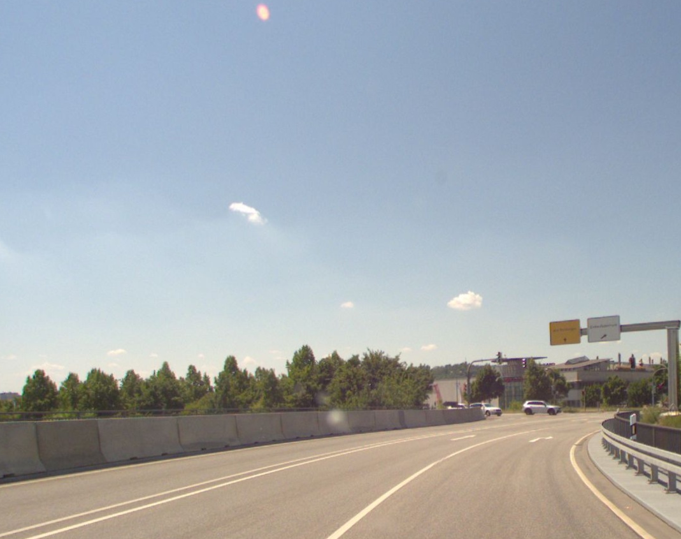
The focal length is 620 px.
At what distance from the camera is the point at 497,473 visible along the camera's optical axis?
13.6 m

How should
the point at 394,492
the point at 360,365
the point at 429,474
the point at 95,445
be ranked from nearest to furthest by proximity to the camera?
the point at 394,492 → the point at 429,474 → the point at 95,445 → the point at 360,365

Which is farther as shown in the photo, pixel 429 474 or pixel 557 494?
pixel 429 474

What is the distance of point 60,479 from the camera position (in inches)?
544

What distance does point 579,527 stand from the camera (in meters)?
7.20

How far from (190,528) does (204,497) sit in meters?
2.84

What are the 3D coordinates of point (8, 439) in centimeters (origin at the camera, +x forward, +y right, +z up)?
(1372, -684, -359)

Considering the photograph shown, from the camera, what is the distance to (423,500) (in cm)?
966

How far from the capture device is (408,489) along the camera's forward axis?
36.7 ft

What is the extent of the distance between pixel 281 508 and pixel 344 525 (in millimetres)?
1720

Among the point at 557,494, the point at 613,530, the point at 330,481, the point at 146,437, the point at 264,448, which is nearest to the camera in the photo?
the point at 613,530

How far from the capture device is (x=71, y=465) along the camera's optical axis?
15.1 m

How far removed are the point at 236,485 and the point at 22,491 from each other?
3811 mm

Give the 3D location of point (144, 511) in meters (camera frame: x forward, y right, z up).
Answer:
(9.29, -2.91, -3.58)

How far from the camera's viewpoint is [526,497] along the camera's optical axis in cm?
981

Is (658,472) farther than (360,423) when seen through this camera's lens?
No

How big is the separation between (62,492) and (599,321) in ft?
148

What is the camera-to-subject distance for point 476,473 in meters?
13.7

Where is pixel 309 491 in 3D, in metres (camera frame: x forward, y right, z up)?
(11.20, -0.58, -4.05)

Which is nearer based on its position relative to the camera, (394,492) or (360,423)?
(394,492)

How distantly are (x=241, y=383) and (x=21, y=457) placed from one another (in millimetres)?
61160

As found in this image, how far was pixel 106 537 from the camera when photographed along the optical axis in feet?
24.6

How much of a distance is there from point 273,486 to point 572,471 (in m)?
7.21
